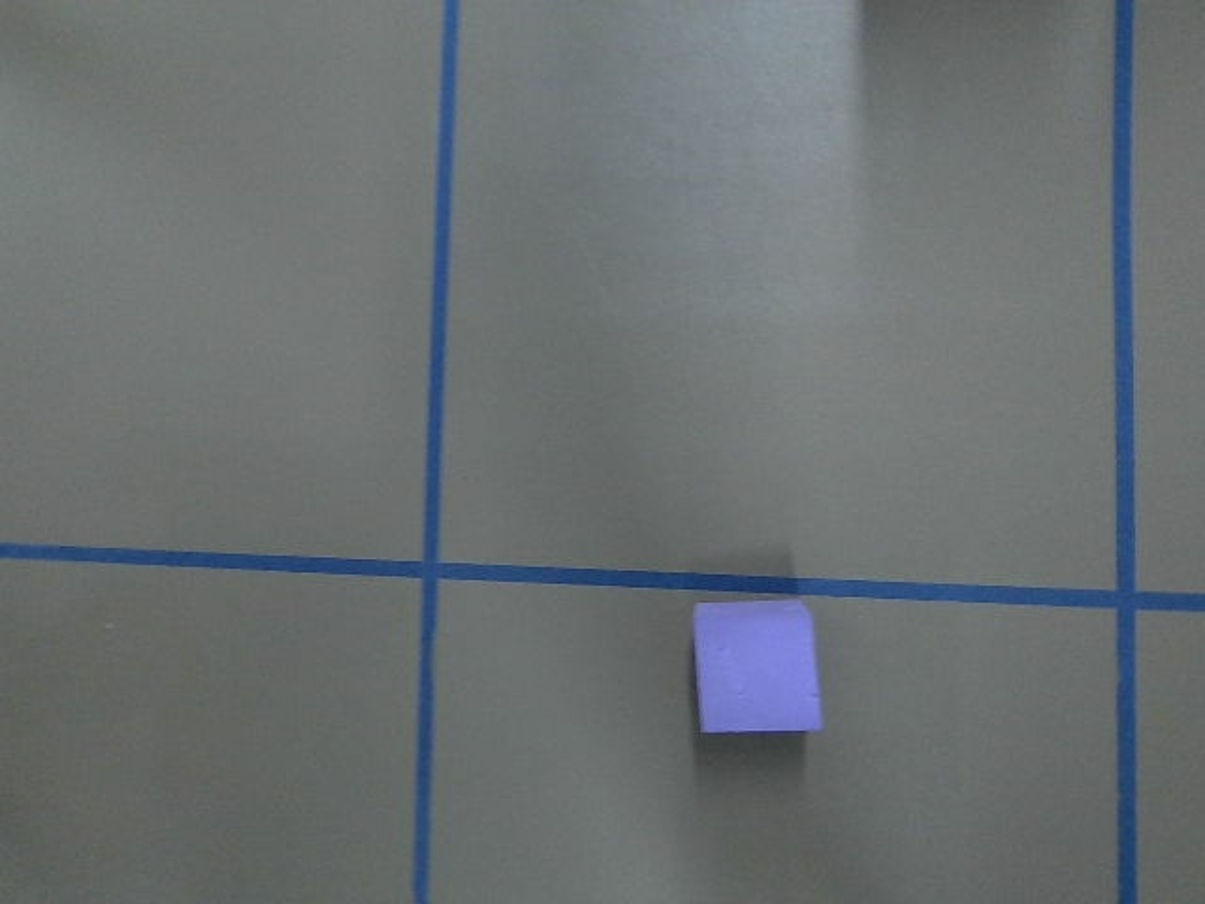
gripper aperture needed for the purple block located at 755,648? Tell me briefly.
I'd put it at 6.0 cm.

